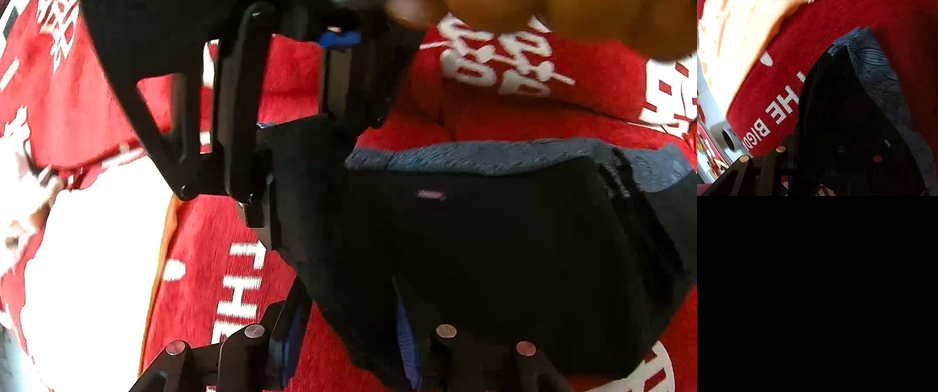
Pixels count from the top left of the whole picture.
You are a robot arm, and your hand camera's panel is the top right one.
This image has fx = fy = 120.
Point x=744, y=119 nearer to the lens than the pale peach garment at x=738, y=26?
nope
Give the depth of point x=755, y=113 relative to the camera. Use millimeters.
205mm
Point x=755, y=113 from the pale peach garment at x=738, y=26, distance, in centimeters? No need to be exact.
18cm
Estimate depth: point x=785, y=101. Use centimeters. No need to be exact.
18cm
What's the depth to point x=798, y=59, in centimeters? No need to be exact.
16cm
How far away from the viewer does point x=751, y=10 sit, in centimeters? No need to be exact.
15cm
